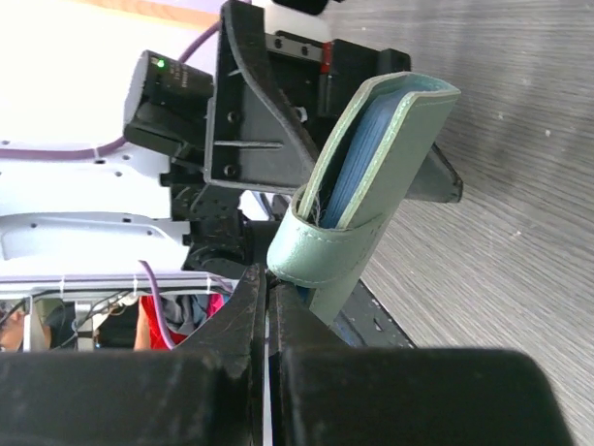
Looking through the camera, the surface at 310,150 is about 19 cm away.
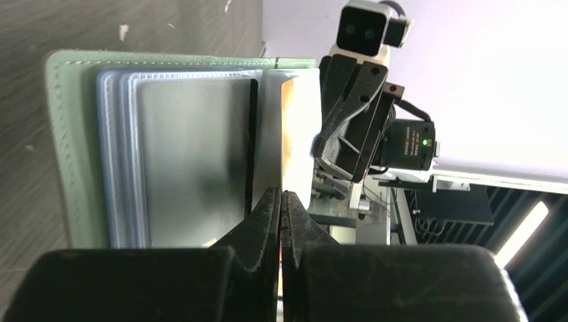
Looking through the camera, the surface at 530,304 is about 285 cm away.
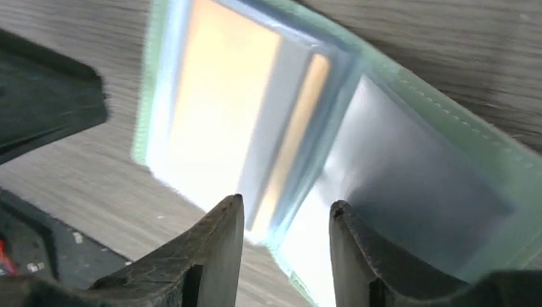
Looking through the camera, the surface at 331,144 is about 15 cm away.
